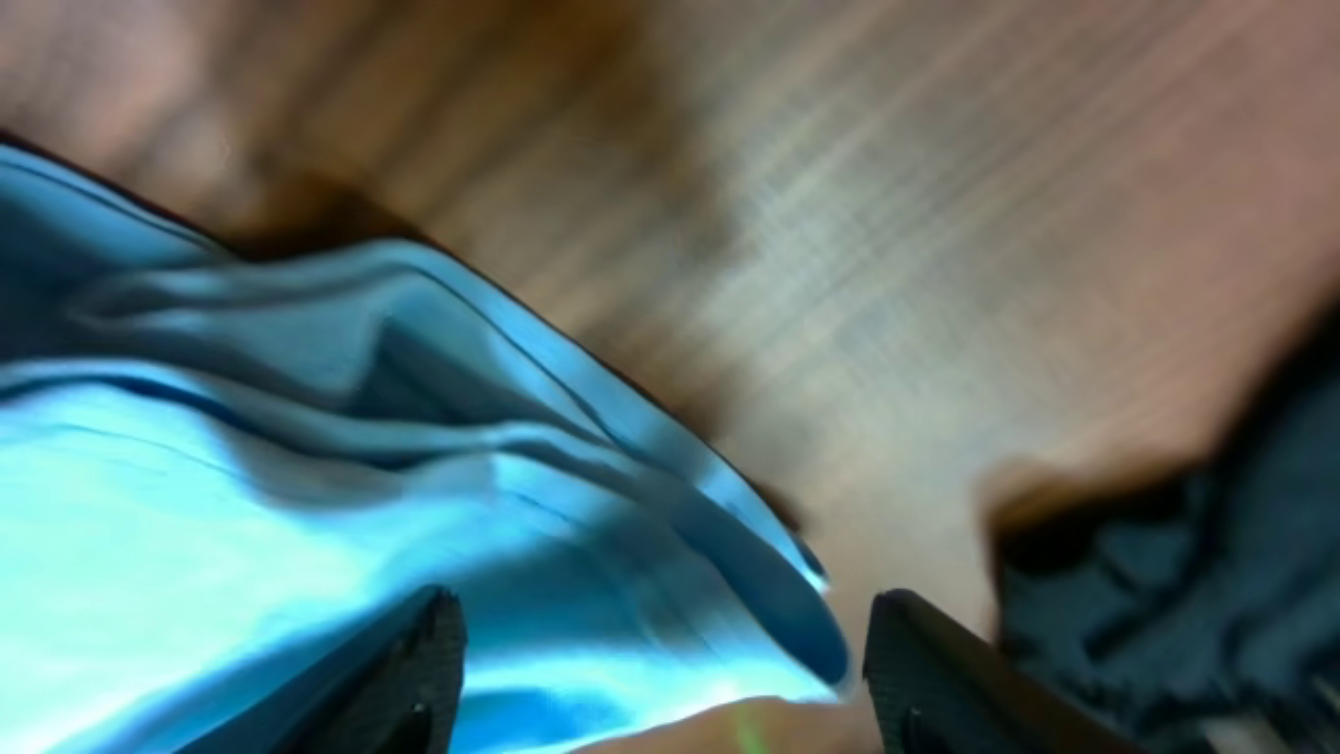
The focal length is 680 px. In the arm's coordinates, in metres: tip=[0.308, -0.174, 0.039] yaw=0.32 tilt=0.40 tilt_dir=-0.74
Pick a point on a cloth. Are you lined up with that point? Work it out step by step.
Cloth: at (315, 436)
Where the gripper would land: (621, 425)
Error right in the picture: about -0.045 m
Error up in the picture: about 0.016 m
Picture right, in the arm's axes = (cos(yaw), sin(yaw)) = (cos(0.32), sin(0.32)) = (0.949, 0.315)
Picture up, in the arm's axes = (-sin(yaw), cos(yaw)) = (-0.315, 0.949)
Move = error right * picture right + error up * picture up = -0.045 * (0.949, 0.315) + 0.016 * (-0.315, 0.949) = (-0.048, 0.001) m
New position = tip + move = (0.308, -0.174) + (-0.048, 0.001) = (0.260, -0.173) m
Distance to move = sqrt((-0.048)^2 + 0.001^2) = 0.048 m
Lined up (within 0.02 m)? 0.048 >= 0.02, so no
